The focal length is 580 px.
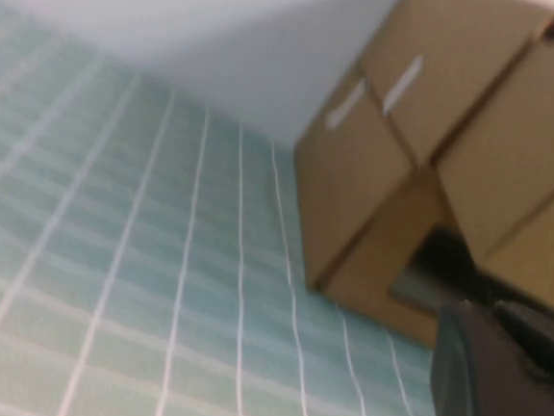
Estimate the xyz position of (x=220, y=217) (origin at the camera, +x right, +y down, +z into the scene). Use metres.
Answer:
(-0.051, 0.008, 0.532)

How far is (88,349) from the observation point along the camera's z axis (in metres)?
0.325

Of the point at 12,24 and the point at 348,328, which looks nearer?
the point at 348,328

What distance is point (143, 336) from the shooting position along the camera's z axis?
0.355 m

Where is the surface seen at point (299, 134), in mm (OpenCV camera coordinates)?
(31, -101, 802)

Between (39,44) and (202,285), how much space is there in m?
0.374

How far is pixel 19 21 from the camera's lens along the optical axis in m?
0.663

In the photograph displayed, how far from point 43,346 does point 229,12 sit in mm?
527

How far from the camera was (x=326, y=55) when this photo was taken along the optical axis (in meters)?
0.756

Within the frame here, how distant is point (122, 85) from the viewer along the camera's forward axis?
667 millimetres

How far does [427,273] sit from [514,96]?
0.170 m

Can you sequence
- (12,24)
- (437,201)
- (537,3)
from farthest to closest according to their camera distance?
(12,24) → (437,201) → (537,3)

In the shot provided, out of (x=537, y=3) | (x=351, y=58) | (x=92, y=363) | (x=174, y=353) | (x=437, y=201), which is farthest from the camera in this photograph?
(x=351, y=58)

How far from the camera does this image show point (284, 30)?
2.428 feet

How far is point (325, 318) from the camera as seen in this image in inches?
19.08

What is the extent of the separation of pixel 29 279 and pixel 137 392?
0.311 feet

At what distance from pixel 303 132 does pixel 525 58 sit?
40.7 centimetres

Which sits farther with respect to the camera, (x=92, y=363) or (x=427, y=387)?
(x=427, y=387)

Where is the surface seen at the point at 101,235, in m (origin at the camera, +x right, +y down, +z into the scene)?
(-0.125, 0.020, 0.416)

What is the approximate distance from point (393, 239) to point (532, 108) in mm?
154

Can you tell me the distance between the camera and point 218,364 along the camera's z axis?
1.216 ft

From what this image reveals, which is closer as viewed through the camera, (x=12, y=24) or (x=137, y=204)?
(x=137, y=204)

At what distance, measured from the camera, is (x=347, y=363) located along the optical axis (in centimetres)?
44.8
